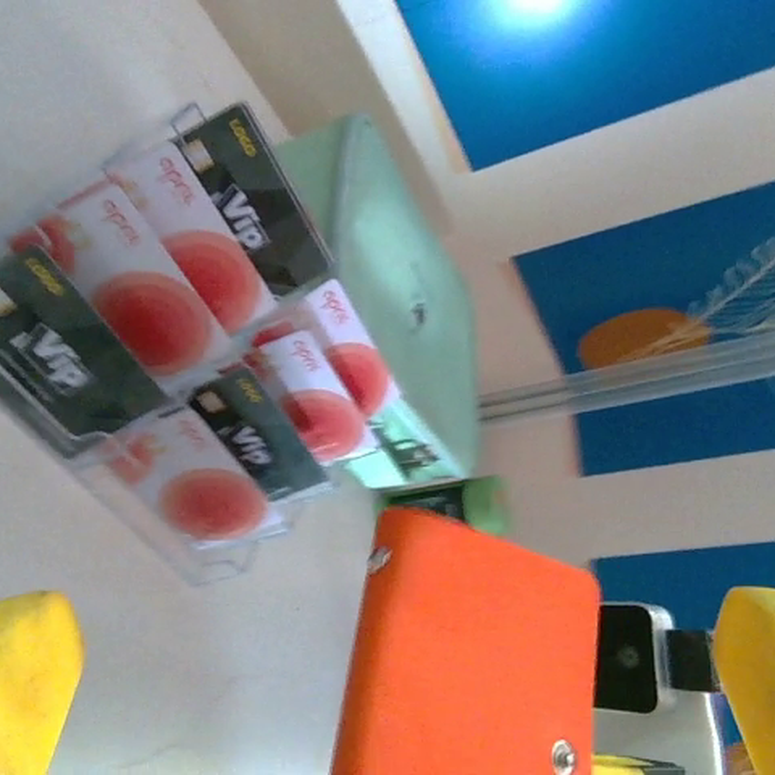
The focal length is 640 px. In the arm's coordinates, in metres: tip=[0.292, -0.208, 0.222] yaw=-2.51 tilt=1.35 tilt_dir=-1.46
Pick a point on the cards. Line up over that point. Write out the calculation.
Cards: at (176, 309)
Where the gripper would land: left of the image
Error right in the image ≈ 0.065 m
Error up in the image ≈ 0.155 m
Image right, in the arm's axes = (cos(yaw), sin(yaw)) = (cos(-2.51), sin(-2.51)) = (-0.807, -0.590)
Image up, in the arm's axes = (-sin(yaw), cos(yaw)) = (0.590, -0.807)
Move = error right × image right + error up × image up = 0.065 × (-0.807, -0.590) + 0.155 × (0.590, -0.807) = (0.039, -0.163) m
Goal = tip + move = (0.292, -0.208) + (0.039, -0.163) = (0.331, -0.371) m
Length of the move = √(0.039² + (-0.163)²) = 0.168 m
Lined up to begin with (within 0.02 m)? 0.168 ≥ 0.02, so no
